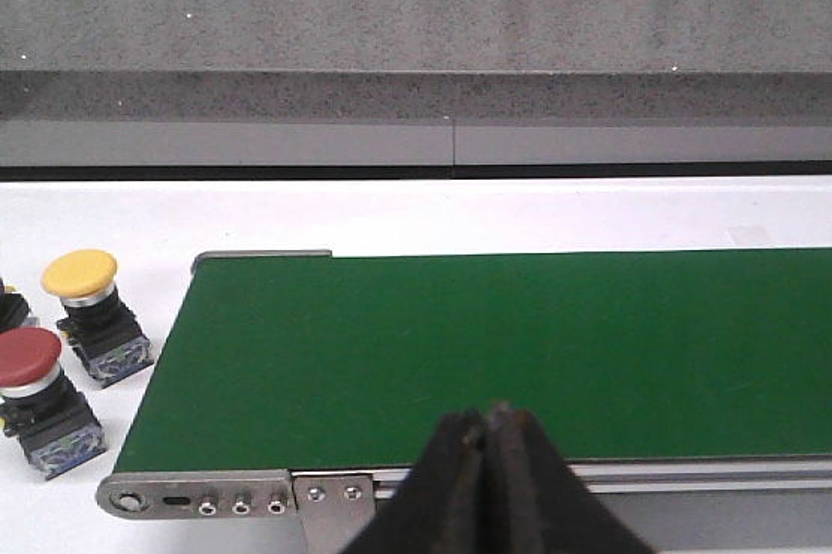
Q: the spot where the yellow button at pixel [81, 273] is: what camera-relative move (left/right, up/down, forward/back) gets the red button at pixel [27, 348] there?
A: Right: 0.2cm, then up: 3.7cm, then forward: 4.4cm.
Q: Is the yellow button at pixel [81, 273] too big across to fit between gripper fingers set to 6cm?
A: No.
